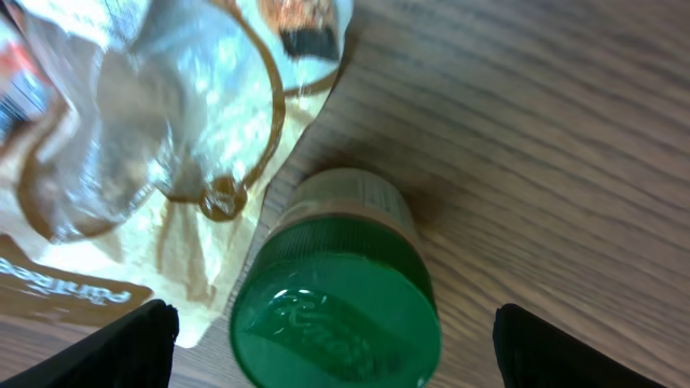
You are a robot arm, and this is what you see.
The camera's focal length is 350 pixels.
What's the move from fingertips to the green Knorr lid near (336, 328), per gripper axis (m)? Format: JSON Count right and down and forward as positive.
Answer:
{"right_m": -0.001, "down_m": 0.004, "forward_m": 0.001}
